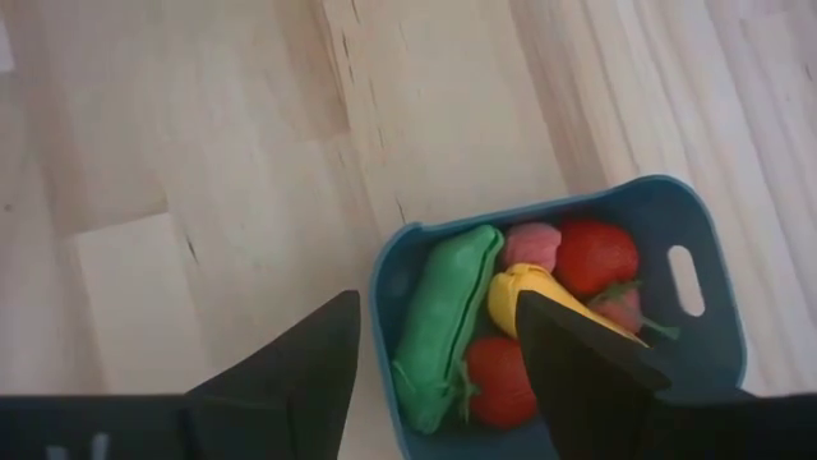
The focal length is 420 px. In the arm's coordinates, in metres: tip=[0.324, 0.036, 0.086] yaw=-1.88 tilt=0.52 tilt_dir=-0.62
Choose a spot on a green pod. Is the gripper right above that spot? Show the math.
Green pod: at (439, 325)
Where the gripper would land: (393, 296)
Error right in the picture ≈ 0.016 m
Error up in the picture ≈ -0.012 m
Picture right, in the arm's axes = (cos(yaw), sin(yaw)) = (cos(-1.88), sin(-1.88)) = (-0.304, -0.953)
Picture up, in the arm's axes = (-sin(yaw), cos(yaw)) = (0.953, -0.304)
Move = error right * picture right + error up * picture up = 0.016 * (-0.304, -0.953) + (-0.012) * (0.953, -0.304) = (-0.016, -0.012) m
New position = tip + move = (0.324, 0.036) + (-0.016, -0.012) = (0.308, 0.024) m
Distance to move = sqrt((-0.016)^2 + (-0.012)^2) = 0.02000 m
Lined up (within 0.02 m)? 0.02000 >= 0.02, so no
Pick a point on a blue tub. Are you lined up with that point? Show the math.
Blue tub: at (659, 262)
Where the gripper would land: (393, 296)
Error right in the picture ≈ 0.125 m
Error up in the picture ≈ 0.017 m
Picture right, in the arm's axes = (cos(yaw), sin(yaw)) = (cos(-1.88), sin(-1.88)) = (-0.304, -0.953)
Picture up, in the arm's axes = (-sin(yaw), cos(yaw)) = (0.953, -0.304)
Move = error right * picture right + error up * picture up = 0.125 * (-0.304, -0.953) + 0.017 * (0.953, -0.304) = (-0.022, -0.124) m
New position = tip + move = (0.324, 0.036) + (-0.022, -0.124) = (0.302, -0.088) m
Distance to move = sqrt((-0.022)^2 + (-0.124)^2) = 0.126 m
Lined up (within 0.02 m)? 0.126 >= 0.02, so no
